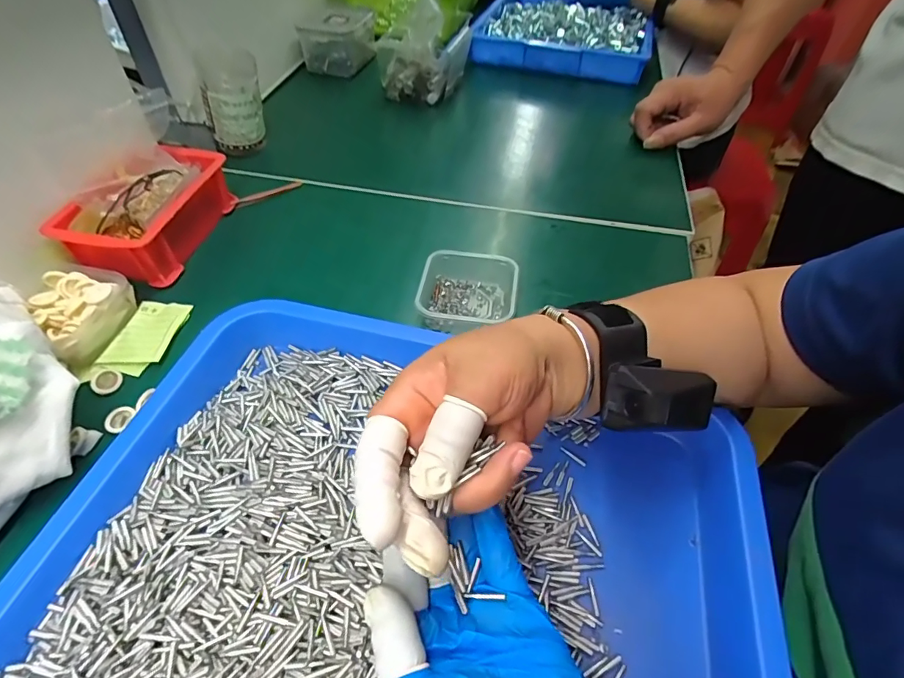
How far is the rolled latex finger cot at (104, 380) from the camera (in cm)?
35.2
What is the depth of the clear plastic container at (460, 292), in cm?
39.7
